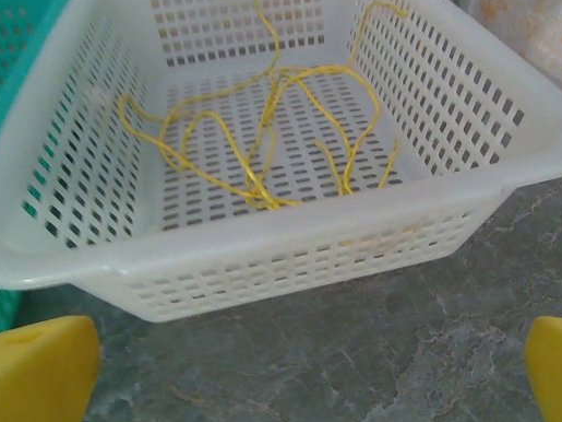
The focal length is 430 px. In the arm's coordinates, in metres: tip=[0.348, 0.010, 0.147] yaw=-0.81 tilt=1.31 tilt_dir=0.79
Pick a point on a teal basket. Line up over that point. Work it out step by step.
Teal basket: at (4, 24)
Spot straight below the gripper: below the image
Offset right in the image ≈ -0.273 m
Offset up in the image ≈ 0.318 m
Image right, in the arm's axes = (cos(yaw), sin(yaw)) = (cos(-0.81), sin(-0.81)) = (0.689, -0.724)
Image up, in the arm's axes = (-sin(yaw), cos(yaw)) = (0.724, 0.689)
Move = offset right × image right + offset up × image up = -0.273 × (0.689, -0.724) + 0.318 × (0.724, 0.689) = (0.042, 0.417) m
New position = tip + move = (0.348, 0.010) + (0.042, 0.417) = (0.390, 0.427) m
Length of the move = √(0.042² + 0.417²) = 0.419 m
Lined up before moving (within 0.02 m)? 0.419 ≥ 0.02, so no
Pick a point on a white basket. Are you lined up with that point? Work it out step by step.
White basket: at (78, 202)
Spot straight below the gripper: below the image
Offset right in the image ≈ -0.128 m
Offset up in the image ≈ 0.111 m
Image right, in the arm's axes = (cos(yaw), sin(yaw)) = (cos(-0.81), sin(-0.81)) = (0.689, -0.724)
Image up, in the arm's axes = (-sin(yaw), cos(yaw)) = (0.724, 0.689)
Move = offset right × image right + offset up × image up = -0.128 × (0.689, -0.724) + 0.111 × (0.724, 0.689) = (-0.008, 0.169) m
New position = tip + move = (0.348, 0.010) + (-0.008, 0.169) = (0.340, 0.179) m
Length of the move = √((-0.008)² + 0.169²) = 0.169 m
Lined up (within 0.02 m)? 0.169 ≥ 0.02, so no
